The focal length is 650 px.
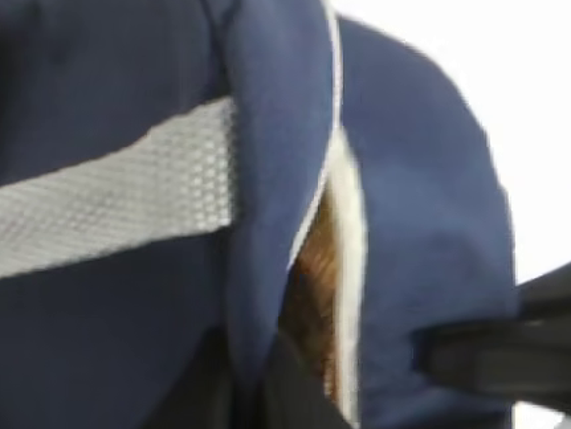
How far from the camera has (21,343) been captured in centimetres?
13.7

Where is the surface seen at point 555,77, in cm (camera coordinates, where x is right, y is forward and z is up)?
(28.4, 72.4, 14.5)

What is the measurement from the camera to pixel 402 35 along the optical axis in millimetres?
537

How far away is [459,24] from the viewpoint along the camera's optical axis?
595 mm

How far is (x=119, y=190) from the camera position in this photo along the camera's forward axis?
114 mm

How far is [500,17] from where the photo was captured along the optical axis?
64.4 cm

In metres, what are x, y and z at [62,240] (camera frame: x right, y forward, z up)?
(-0.041, 0.119, -0.005)

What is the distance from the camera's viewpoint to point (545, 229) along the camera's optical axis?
2.319ft

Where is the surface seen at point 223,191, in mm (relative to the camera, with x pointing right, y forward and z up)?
(-11, 112, 4)

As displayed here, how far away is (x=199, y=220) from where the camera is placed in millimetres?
113

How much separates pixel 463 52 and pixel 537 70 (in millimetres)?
135

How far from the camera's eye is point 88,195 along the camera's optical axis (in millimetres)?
116

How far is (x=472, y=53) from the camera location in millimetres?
611

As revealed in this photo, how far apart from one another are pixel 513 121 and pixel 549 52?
0.106 meters

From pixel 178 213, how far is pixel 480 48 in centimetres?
56.4
